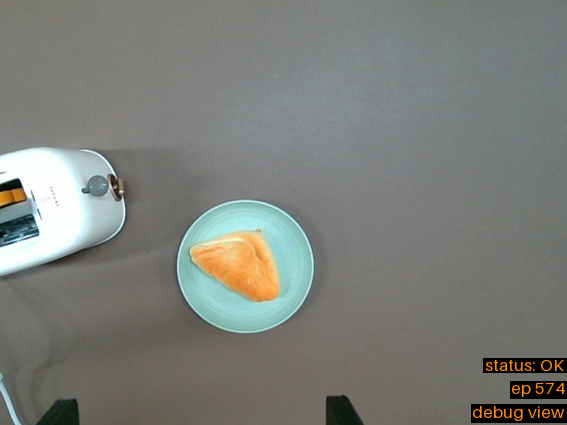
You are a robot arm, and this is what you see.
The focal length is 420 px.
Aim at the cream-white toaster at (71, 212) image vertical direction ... up
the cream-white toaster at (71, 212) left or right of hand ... left
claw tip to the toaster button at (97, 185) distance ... 0.38 meters
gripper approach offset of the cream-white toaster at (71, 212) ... 0.32 meters
